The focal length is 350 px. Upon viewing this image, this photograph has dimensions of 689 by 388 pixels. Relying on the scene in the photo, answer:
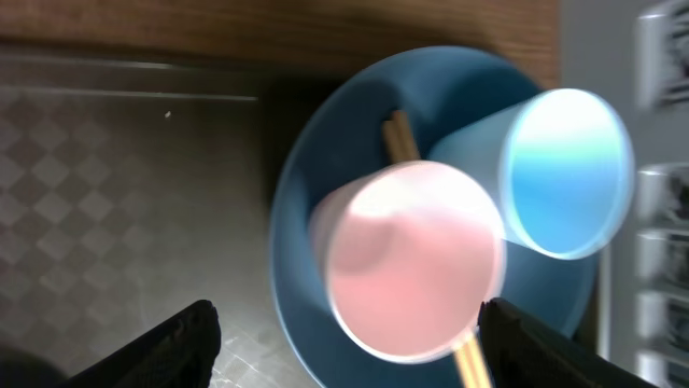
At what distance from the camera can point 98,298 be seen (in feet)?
0.57

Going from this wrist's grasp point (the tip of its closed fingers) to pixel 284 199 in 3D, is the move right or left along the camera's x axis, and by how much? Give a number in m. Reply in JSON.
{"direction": "left", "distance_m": 0.028}

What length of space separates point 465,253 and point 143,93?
176mm

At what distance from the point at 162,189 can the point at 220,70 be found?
71 mm

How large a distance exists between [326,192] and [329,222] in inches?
2.78

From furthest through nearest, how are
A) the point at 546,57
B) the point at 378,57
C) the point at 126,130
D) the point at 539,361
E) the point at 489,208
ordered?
the point at 546,57
the point at 378,57
the point at 126,130
the point at 489,208
the point at 539,361

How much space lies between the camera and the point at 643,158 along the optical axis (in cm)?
21.8

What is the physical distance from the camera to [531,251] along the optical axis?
0.24 meters

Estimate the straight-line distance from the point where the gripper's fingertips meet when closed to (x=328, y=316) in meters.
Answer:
0.12

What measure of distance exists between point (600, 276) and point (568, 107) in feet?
0.48

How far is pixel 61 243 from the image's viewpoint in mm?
169

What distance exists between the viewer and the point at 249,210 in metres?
0.20

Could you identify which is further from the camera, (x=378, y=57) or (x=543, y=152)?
(x=378, y=57)

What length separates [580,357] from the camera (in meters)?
0.06

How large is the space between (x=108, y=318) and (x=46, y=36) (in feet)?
0.46

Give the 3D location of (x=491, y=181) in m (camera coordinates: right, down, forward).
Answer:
(0.062, -0.006, 0.149)

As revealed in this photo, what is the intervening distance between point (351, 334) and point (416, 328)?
0.105ft

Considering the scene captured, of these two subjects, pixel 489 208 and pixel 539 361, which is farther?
pixel 489 208

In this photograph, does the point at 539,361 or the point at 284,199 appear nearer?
the point at 539,361

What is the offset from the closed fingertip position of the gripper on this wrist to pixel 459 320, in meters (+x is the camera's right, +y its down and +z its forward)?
(0.046, 0.017, 0.046)

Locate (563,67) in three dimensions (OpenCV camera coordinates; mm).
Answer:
(162, -96, 260)

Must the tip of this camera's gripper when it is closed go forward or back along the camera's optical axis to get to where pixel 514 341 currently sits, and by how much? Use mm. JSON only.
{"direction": "back", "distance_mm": 22}

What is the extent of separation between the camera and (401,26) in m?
0.22

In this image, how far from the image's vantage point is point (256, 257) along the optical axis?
199 mm

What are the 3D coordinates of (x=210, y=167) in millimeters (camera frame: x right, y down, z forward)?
(-74, -15, 190)

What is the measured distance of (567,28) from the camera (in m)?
0.26

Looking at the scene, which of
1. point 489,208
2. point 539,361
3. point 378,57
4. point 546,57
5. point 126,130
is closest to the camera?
point 539,361
